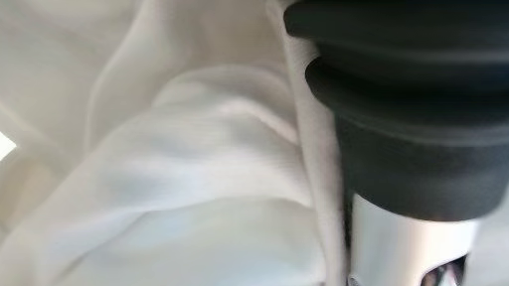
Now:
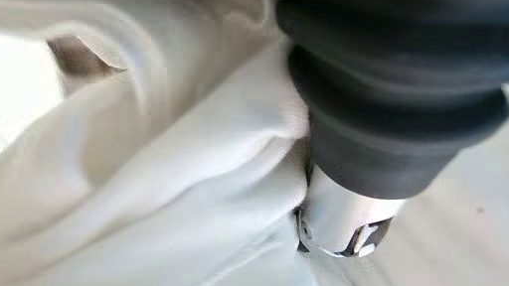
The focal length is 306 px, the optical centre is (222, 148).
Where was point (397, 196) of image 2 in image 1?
on the gripper
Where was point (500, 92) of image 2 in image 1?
on the gripper
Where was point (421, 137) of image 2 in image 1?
on the gripper
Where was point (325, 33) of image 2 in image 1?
on the gripper
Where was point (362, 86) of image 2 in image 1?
on the gripper
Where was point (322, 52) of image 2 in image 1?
on the gripper
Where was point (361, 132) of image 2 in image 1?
on the gripper
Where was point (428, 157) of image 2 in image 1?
on the gripper
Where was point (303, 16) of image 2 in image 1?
on the gripper
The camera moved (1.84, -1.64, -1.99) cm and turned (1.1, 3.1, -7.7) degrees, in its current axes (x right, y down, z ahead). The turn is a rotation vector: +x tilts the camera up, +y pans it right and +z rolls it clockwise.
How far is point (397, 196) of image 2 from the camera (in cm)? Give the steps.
Same point in image 1: it moves with the camera, so can't triangulate
Depth ≈ 8.9 cm
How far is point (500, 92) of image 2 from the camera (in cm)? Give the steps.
Same point in image 1: it moves with the camera, so can't triangulate
Depth ≈ 7.0 cm
